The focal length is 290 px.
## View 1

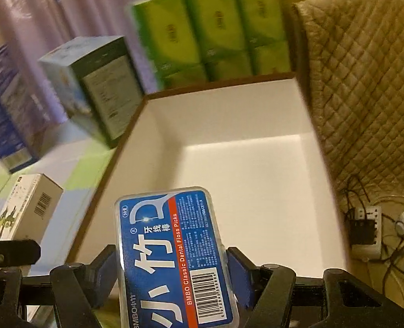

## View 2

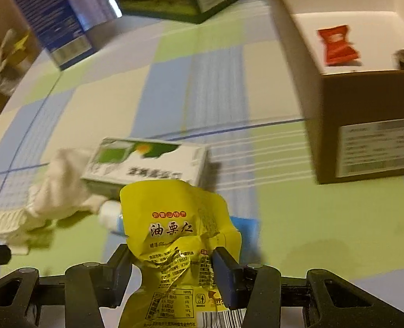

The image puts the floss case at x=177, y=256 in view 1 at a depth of 0.13 m.
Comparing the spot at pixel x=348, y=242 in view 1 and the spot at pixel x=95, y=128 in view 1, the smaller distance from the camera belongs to the spot at pixel x=348, y=242 in view 1.
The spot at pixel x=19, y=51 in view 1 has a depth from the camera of 1.40 m.
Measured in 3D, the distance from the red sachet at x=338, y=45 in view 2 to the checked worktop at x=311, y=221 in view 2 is 0.24 m.
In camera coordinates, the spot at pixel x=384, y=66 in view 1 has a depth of 0.54 m.
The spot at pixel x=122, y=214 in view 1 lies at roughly 0.14 m from the camera.
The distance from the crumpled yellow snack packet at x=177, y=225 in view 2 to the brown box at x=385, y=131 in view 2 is 0.17 m.
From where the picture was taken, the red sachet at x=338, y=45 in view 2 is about 0.33 m away.
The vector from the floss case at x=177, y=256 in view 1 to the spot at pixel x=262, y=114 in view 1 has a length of 0.38 m.
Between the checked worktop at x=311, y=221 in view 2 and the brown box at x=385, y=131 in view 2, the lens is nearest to the brown box.
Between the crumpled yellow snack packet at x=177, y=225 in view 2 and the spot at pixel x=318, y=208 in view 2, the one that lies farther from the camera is the spot at pixel x=318, y=208 in view 2.
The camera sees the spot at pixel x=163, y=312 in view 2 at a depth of 0.12 m.
